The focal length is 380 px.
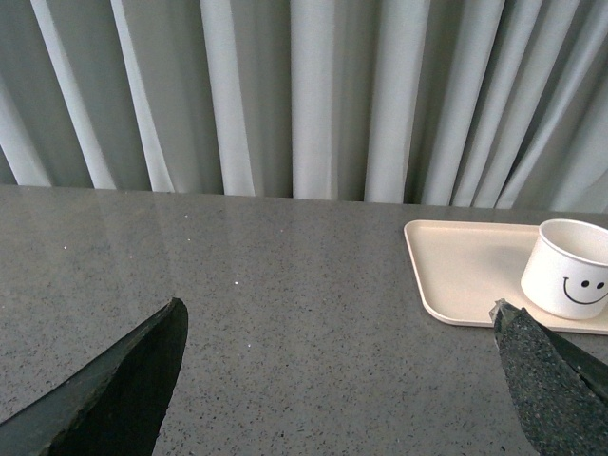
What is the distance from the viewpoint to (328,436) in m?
0.313

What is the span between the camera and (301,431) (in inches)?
12.47

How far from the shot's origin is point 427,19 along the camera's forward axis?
1.695 feet

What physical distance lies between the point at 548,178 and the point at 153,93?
0.679 meters

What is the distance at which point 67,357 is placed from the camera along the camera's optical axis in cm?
38.1

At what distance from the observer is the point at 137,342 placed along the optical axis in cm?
7.9

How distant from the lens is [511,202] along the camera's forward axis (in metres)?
0.671

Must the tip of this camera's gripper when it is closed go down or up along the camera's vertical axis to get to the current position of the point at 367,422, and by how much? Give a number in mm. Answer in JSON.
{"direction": "down", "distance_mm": 141}

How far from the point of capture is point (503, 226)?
601mm

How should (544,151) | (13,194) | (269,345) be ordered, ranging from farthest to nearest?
(13,194), (544,151), (269,345)

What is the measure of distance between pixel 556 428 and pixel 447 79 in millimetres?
598

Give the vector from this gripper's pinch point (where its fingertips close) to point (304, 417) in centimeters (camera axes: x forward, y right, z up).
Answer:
(22.6, -0.8, -13.8)

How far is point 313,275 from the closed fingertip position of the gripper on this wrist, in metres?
0.402

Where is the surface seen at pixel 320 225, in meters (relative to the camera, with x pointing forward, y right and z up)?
(0.619, 0.029, 0.013)

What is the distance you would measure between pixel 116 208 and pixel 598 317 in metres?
0.729

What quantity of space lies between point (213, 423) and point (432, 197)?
1.744 feet

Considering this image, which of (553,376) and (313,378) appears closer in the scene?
(553,376)

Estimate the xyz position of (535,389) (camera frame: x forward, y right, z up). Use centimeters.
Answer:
(8.3, 5.1, -3.4)

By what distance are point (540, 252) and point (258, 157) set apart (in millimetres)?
453

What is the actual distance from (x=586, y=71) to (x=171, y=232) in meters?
0.651

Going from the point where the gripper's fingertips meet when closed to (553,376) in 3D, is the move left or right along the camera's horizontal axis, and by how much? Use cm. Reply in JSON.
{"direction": "right", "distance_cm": 4.3}

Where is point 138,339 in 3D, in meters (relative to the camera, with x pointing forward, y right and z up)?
(0.079, -0.035, -0.022)

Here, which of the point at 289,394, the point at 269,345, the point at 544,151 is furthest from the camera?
the point at 544,151

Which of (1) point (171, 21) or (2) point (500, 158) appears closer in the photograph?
(1) point (171, 21)

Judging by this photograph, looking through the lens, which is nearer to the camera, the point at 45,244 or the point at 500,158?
the point at 45,244

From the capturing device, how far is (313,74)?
1.856ft

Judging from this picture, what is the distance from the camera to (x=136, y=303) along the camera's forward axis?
0.451 metres
